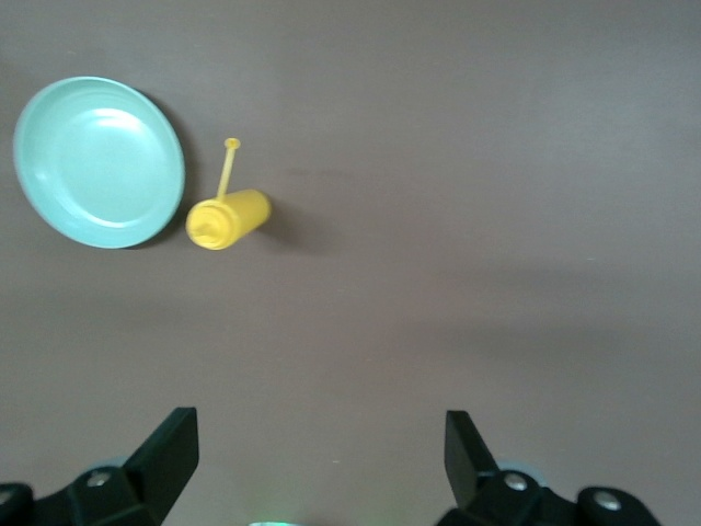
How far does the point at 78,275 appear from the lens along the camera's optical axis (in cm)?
55.7

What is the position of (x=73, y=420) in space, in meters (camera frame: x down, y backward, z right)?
(0.226, -0.610, -0.406)

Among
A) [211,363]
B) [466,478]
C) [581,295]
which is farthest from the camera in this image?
[211,363]

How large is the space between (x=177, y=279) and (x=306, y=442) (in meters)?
0.290

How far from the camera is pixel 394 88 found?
48.9 cm

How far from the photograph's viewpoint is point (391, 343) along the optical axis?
56.5 cm

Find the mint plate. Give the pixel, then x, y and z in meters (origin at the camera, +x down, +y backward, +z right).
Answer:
[99,161], at (-0.127, -0.516, -0.312)

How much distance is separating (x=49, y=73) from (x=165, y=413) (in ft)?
1.514

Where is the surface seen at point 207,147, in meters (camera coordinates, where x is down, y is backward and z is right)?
(-0.143, -0.513, -0.177)

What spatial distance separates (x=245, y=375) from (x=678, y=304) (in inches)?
22.75

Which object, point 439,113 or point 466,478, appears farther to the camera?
point 439,113

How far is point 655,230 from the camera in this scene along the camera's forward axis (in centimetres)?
51.9

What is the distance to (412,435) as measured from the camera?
598mm

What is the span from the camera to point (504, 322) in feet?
1.816

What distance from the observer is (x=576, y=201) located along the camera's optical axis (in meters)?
0.514

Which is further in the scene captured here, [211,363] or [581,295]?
[211,363]

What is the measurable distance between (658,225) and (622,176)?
78 mm

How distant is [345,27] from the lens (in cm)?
47.6
